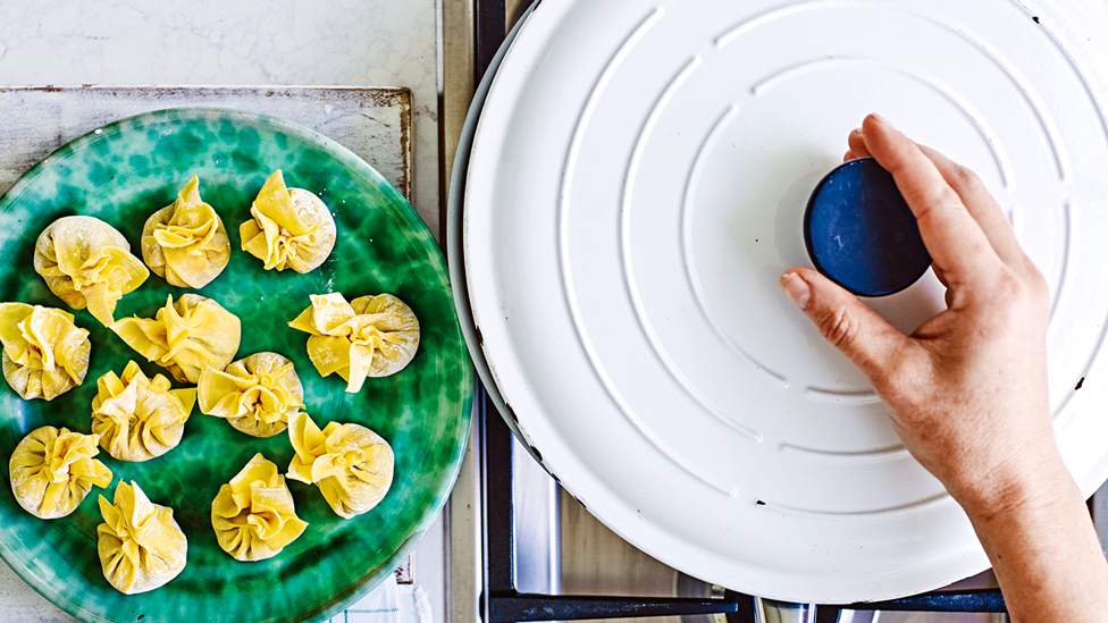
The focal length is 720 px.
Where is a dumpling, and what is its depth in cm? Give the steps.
Pixel: (184, 336)
Edge pixels: (109, 327), (241, 337)
Apparent size = sqrt((241 - 109)^2 + (337 - 327)^2) = 132 px
Physical size ≈ 6.3 cm
Distance from the camera = focal length * physical size / apparent size = 720 * 6.3 / 132 = 34.4 cm
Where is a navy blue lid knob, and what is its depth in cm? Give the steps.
Pixel: (864, 230)
Edge pixels: (831, 170), (896, 292)
Apparent size = sqrt((896 - 831)^2 + (292 - 170)^2) = 138 px
Physical size ≈ 4.7 cm
Distance from the camera = focal length * physical size / apparent size = 720 * 4.7 / 138 = 24.5 cm
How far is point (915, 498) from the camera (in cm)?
26.5
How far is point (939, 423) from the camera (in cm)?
25.4
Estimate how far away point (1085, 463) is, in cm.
26.9
